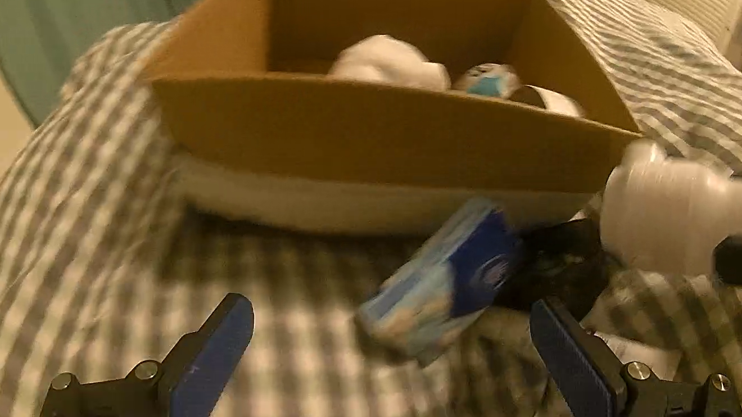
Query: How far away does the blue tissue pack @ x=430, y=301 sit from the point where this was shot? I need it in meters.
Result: 0.136 meters
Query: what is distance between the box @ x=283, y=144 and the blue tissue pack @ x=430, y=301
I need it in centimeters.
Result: 8.4 centimeters
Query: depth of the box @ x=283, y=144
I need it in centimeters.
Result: 11.9 centimeters
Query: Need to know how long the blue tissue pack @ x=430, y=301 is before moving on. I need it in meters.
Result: 0.074 meters
